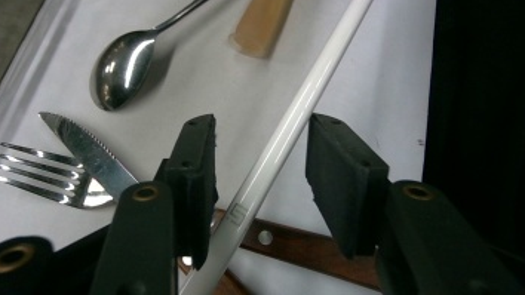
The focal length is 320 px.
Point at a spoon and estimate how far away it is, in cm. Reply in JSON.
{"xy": [120, 68], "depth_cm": 18.1}
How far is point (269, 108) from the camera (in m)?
0.170
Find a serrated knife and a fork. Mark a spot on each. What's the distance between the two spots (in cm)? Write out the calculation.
Serrated knife: at (103, 165), depth ~ 16.4 cm
Fork: at (54, 177), depth ~ 17.2 cm
Offset across the image ~ 3.1 cm
Depth offset = 17.2 - 16.4 = 0.8 cm
Total distance = sqrt(offset across the image**2 + depth offset**2) = sqrt(3.1**2 + 0.8**2) = 3.2 cm
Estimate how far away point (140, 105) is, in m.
0.183
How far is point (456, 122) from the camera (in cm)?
21.1
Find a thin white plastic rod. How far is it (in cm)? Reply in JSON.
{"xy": [226, 239], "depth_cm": 7.2}
